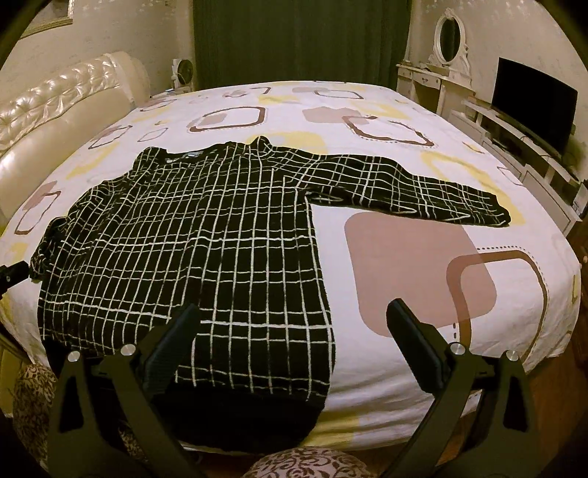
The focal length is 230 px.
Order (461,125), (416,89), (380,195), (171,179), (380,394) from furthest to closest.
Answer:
(416,89), (461,125), (171,179), (380,195), (380,394)

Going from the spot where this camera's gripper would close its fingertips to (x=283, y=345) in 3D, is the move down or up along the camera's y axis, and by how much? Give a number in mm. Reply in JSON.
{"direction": "down", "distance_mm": 51}

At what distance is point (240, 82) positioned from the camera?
7.331 ft

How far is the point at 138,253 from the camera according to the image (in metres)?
0.236

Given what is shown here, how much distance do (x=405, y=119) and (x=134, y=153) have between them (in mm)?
886

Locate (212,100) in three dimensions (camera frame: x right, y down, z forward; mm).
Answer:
(-398, -665, 912)

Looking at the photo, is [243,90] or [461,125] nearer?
[243,90]

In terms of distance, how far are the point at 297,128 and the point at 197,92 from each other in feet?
4.116

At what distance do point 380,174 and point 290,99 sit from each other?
0.662 m

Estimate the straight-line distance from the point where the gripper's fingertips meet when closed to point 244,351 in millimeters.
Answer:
79

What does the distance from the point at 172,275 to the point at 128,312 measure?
0.067 m

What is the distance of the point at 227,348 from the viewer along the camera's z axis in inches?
6.54

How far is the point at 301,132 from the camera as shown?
1.651 ft

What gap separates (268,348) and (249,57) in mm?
2930

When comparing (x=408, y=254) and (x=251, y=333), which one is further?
(x=408, y=254)

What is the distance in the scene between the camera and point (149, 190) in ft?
1.093

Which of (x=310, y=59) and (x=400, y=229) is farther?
(x=310, y=59)

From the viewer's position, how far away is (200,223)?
0.273 meters

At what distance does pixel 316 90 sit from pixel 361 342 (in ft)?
3.766

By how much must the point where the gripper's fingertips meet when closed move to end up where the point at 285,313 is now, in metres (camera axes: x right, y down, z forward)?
(-0.009, 0.030, 0.059)

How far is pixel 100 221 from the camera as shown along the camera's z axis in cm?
27.9

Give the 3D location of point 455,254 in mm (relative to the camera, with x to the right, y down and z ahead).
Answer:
(206, 23, 234)

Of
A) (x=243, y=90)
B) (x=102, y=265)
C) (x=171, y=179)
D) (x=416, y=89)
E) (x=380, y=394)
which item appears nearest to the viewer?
(x=380, y=394)

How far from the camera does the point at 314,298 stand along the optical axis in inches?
7.77

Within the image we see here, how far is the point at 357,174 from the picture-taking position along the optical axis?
344 mm

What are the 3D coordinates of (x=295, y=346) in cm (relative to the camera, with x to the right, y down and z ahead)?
(0.1, 8.8, 16.7)

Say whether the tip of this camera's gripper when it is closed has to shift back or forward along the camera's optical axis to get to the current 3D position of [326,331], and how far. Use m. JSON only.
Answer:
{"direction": "forward", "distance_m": 0.043}
